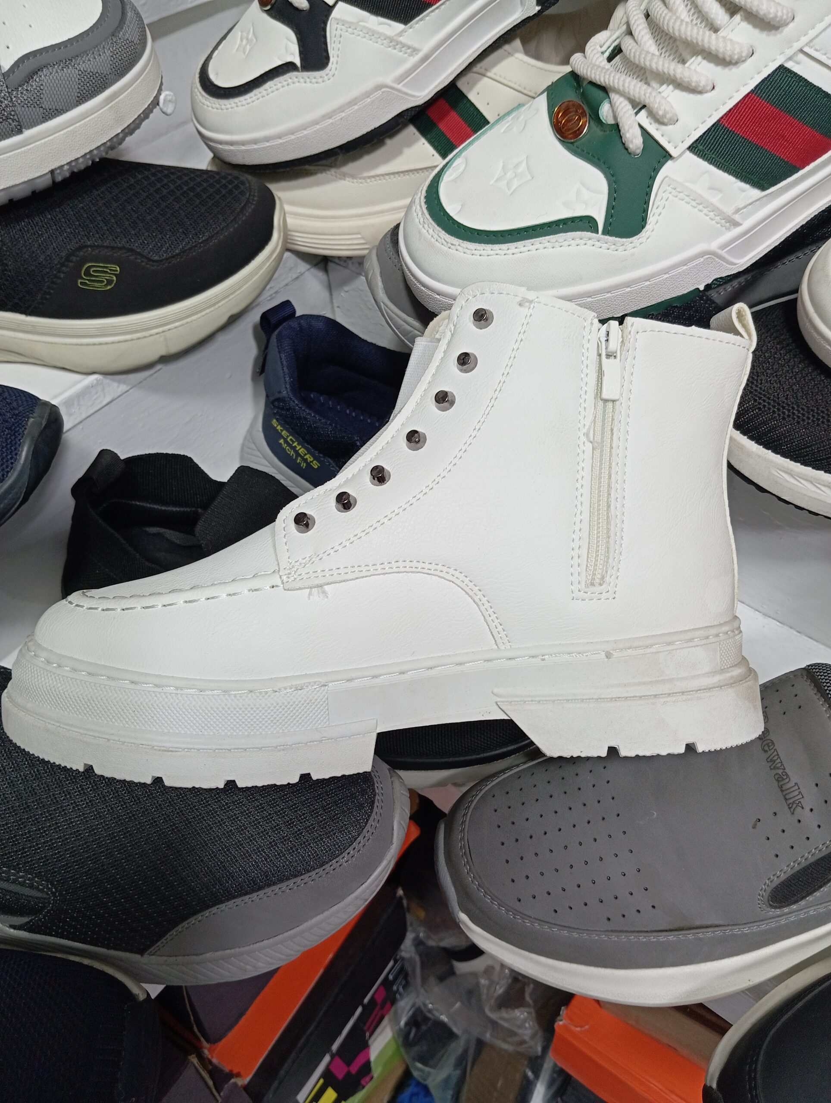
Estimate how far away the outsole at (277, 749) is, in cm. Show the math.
Edges: (4, 716), (758, 697)
Physical size: about 30.7 cm
Size in pixels = sqrt((758 - 4)^2 + (716 - 697)^2) = 754 px
Focal length: about 890 px
Distance = focal length * physical size / size in pixels = 890 * 30.7 / 754 = 36.2 cm
